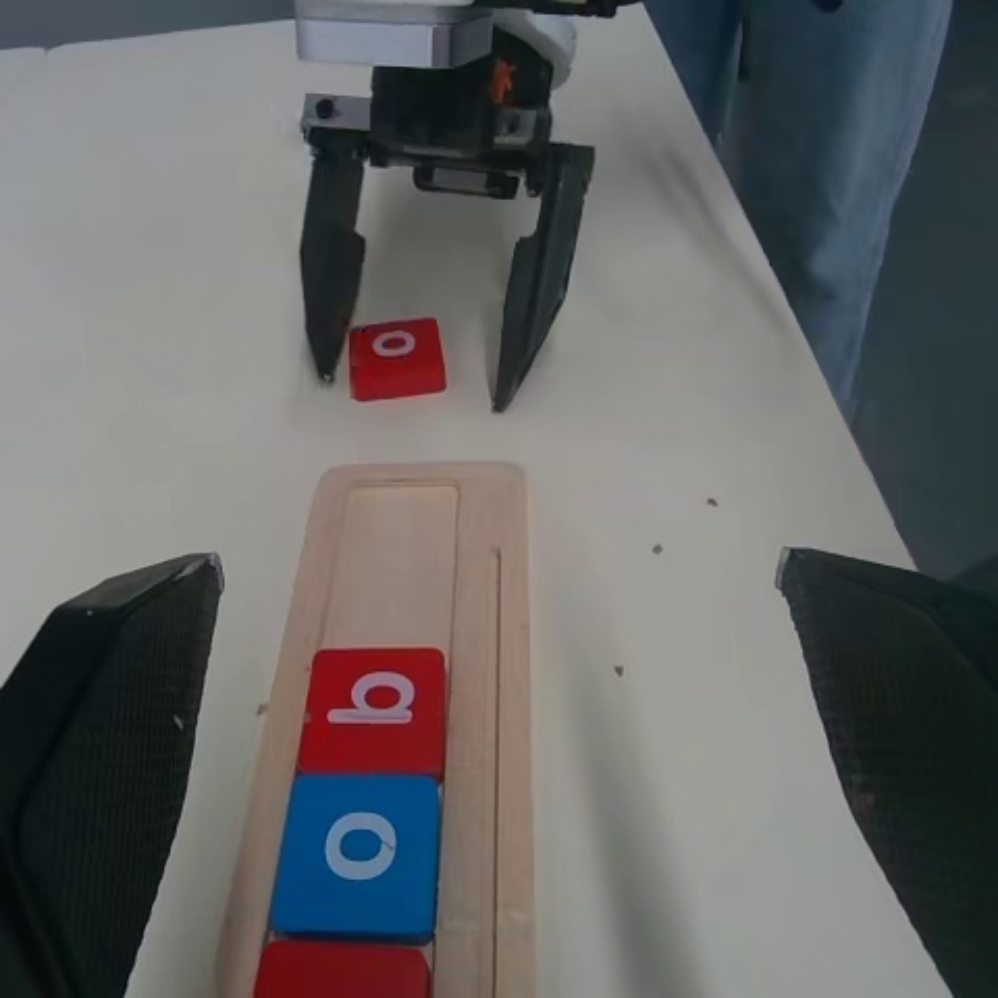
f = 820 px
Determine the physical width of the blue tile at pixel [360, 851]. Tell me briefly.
Probably around 2.8 cm.
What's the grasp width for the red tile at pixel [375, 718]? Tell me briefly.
About 2.8 cm across.
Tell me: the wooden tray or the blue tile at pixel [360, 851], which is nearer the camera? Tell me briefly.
The closer one is the blue tile.
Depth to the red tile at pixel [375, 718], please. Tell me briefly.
The depth is 16.0 cm.
